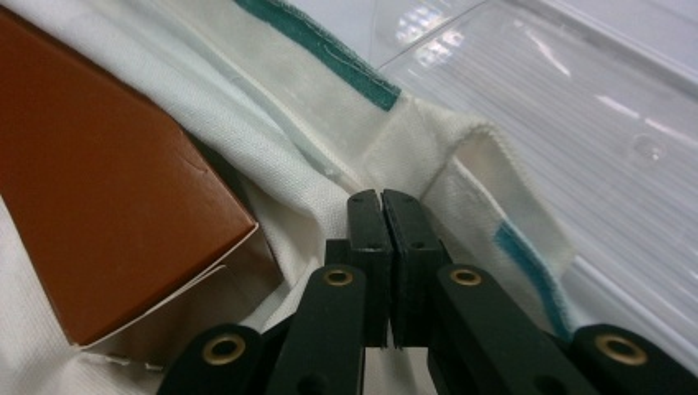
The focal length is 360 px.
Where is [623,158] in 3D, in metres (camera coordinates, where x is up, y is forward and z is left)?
(0.019, 0.175, -0.135)

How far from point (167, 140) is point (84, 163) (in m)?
0.024

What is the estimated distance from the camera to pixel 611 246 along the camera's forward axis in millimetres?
151

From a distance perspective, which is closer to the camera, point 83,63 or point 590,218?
point 83,63

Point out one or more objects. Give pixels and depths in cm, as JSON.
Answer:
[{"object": "box", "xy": [106, 190], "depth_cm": 10.1}]

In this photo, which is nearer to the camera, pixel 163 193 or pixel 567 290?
pixel 163 193

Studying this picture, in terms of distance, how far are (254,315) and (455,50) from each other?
0.184 metres

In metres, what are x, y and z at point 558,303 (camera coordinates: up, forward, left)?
(-0.025, 0.084, -0.050)

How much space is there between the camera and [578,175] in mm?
169

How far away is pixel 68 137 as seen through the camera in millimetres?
110

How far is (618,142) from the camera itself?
0.591ft

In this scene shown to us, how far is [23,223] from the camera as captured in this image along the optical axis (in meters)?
0.096

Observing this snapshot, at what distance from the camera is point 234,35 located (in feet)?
0.457

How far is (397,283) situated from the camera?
0.078 meters

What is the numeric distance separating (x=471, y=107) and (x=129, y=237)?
0.166 meters

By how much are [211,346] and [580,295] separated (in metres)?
0.143

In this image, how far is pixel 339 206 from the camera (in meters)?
0.099

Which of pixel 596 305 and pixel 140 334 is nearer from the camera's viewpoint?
pixel 140 334
